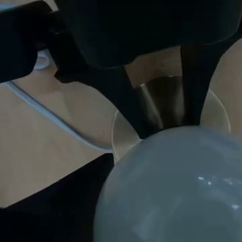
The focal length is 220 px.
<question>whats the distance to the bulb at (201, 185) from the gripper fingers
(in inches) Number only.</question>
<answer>1.9</answer>
